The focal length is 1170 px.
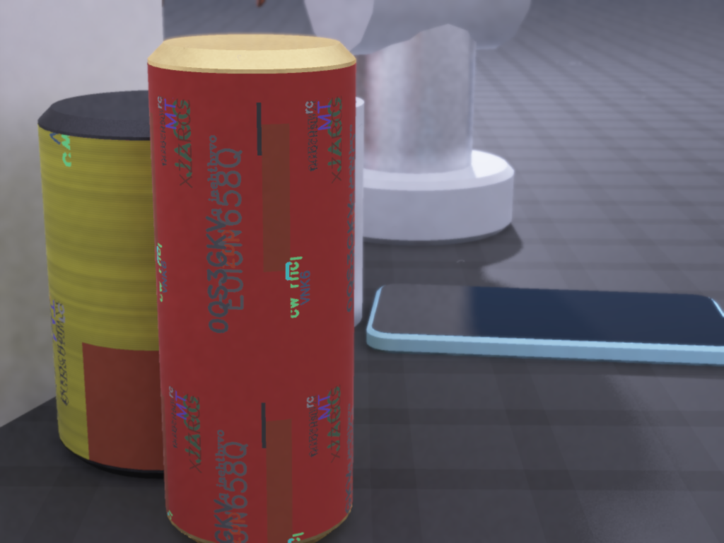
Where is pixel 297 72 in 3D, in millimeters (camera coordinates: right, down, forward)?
(-15, -47, 277)

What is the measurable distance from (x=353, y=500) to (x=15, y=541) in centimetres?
9.6

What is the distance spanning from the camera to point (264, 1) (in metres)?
0.920

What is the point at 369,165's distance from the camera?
0.643m

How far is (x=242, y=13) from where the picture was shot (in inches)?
91.84

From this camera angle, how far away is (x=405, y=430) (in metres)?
0.393

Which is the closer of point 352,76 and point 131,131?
point 352,76

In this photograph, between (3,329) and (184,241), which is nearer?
(184,241)

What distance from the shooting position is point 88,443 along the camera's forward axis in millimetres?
356

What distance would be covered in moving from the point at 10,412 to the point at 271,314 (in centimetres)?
14.8

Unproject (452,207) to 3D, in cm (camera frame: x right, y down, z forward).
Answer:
(4.8, -3.4, 61.8)

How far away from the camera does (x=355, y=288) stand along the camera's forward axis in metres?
0.492

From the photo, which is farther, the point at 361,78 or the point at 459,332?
the point at 361,78

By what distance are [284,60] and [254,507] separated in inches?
4.56

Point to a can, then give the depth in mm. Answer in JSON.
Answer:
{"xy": [254, 283], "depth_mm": 288}

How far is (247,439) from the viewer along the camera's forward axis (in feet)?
0.983

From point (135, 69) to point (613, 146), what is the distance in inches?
22.06

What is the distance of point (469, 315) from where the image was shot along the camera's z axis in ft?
1.592
